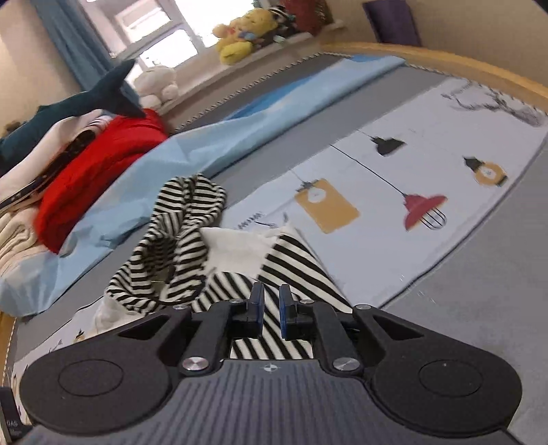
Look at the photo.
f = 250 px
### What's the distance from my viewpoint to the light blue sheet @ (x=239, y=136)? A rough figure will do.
Roughly 62 cm

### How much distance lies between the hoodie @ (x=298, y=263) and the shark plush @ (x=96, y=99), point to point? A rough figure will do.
Roughly 86 cm

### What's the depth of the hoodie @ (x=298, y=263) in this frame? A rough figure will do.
Roughly 31 cm

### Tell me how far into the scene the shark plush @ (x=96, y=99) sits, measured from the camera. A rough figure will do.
Roughly 64 cm

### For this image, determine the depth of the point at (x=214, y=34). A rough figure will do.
Roughly 101 cm

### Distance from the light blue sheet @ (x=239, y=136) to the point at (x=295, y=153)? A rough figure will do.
Roughly 18 cm

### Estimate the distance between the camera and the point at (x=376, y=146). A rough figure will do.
Roughly 42 cm

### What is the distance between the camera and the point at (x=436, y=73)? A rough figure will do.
Roughly 50 cm

